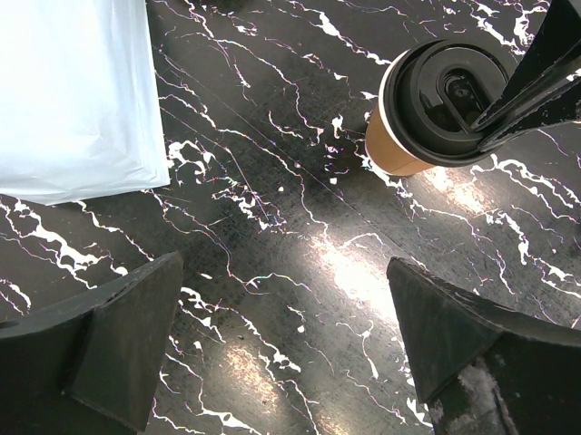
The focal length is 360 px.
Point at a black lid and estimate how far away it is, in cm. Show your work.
Pixel: (442, 85)
Endpoints: (427, 161), (457, 40)
Apparent size = √((457 − 427)² + (161 − 40)²) = 125 px
Actual size ≈ 7.8 cm
Depth = focal length × actual size / apparent size = 360 × 7.8 / 125 = 22.5 cm
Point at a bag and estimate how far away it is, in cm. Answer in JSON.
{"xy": [82, 135], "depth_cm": 18.6}
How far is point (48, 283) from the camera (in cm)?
30.6
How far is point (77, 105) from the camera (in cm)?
17.2
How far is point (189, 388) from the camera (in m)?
0.301
